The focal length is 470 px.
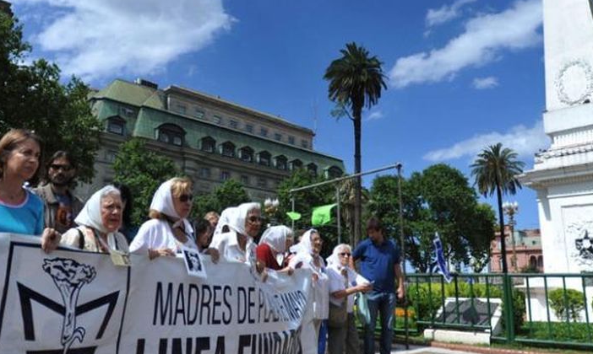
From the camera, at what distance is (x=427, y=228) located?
48.0 metres

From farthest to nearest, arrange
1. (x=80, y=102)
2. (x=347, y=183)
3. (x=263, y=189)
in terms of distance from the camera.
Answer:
1. (x=263, y=189)
2. (x=347, y=183)
3. (x=80, y=102)

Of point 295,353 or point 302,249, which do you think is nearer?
point 295,353

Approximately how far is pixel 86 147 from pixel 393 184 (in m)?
33.1

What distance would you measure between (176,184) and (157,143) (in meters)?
50.6

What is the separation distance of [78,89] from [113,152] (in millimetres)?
27641

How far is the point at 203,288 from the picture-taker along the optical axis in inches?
143

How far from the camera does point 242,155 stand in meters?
61.7

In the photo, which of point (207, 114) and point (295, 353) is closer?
point (295, 353)

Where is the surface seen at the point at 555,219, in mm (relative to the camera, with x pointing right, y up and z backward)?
(8297, -1410, -15733)

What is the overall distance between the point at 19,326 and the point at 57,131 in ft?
66.9

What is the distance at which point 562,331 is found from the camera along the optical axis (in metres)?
9.60

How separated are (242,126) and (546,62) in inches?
2304

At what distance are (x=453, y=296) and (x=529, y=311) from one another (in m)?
1.57

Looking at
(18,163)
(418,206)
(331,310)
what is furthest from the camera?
(418,206)

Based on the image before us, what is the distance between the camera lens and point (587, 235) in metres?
14.9

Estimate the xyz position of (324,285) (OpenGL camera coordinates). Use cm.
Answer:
(35, -137, -592)

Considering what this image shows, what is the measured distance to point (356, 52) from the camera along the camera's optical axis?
32.0 metres

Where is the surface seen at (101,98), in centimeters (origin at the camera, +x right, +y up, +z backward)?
(-2032, 816, -4871)

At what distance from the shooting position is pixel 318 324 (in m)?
5.74

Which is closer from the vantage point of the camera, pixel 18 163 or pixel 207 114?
pixel 18 163

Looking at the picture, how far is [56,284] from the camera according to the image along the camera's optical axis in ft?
8.47

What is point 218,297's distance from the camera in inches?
149
